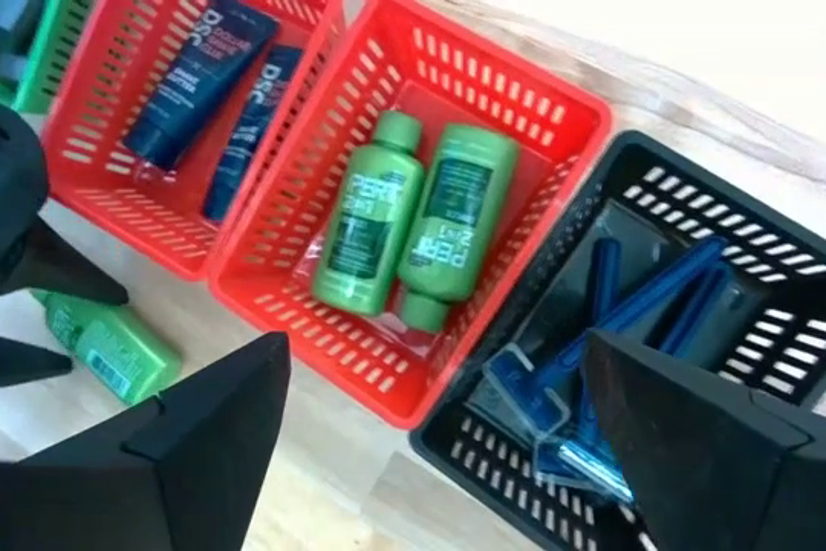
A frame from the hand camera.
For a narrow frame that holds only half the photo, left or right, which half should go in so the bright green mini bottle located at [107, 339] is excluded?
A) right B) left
A) right

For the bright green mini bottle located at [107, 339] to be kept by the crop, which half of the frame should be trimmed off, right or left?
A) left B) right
B) right

